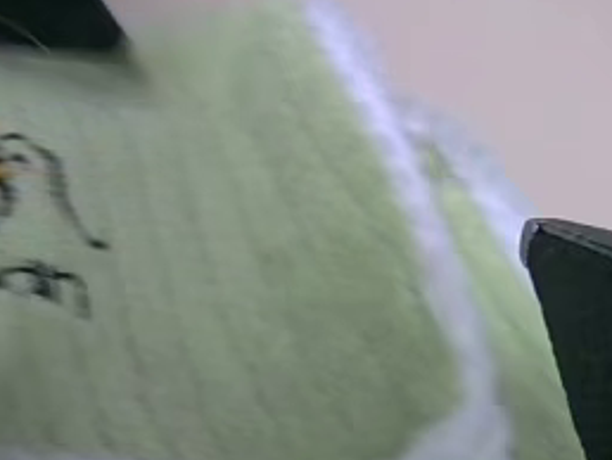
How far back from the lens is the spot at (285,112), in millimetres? 219 millimetres
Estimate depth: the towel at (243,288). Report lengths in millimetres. 182 millimetres
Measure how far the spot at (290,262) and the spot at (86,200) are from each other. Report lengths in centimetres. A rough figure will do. 4 centimetres
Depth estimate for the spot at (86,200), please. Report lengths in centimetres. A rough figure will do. 19 centimetres
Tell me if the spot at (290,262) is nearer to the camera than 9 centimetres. no
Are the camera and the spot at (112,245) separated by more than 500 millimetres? no
